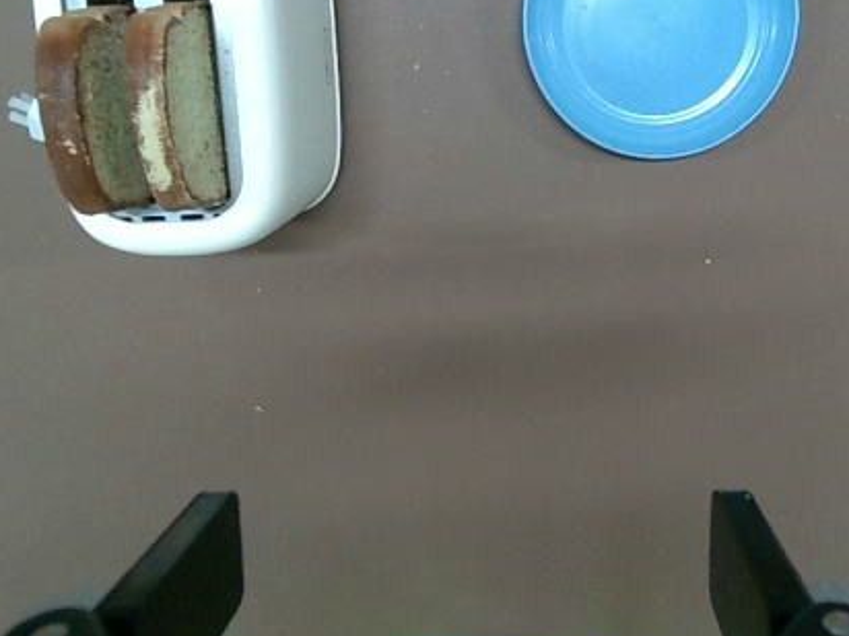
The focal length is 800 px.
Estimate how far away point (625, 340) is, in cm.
64.1
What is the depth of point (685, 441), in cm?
66.0
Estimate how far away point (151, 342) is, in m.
0.633
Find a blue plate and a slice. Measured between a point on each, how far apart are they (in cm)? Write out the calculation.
Blue plate: pixel (660, 17), depth ≈ 58.3 cm
Slice: pixel (172, 38), depth ≈ 38.3 cm
Offset across the image ≈ 27.4 cm
Depth offset = 58.3 − 38.3 = 20.0 cm
Straight-line distance = √(offset across the image² + depth offset²) = √(27.4² + 20.0²) = 33.9 cm
